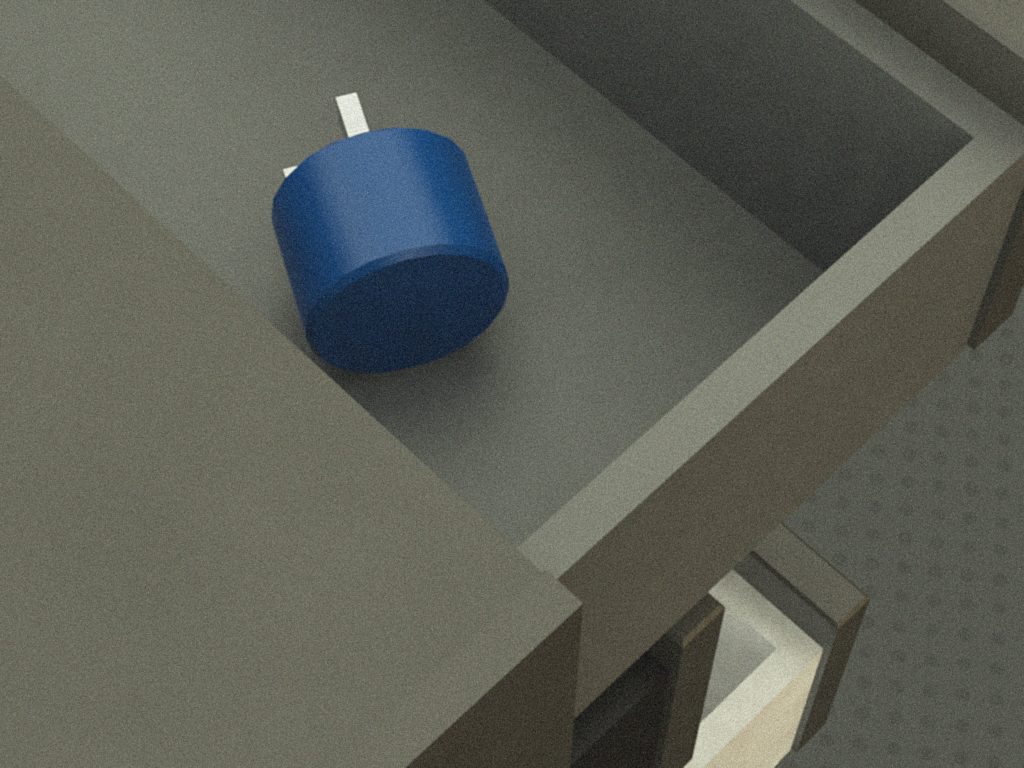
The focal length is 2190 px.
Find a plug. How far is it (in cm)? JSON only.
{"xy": [387, 247], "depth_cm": 39.6}
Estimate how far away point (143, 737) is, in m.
0.295
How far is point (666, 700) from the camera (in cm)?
44.3
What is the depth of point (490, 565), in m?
0.308
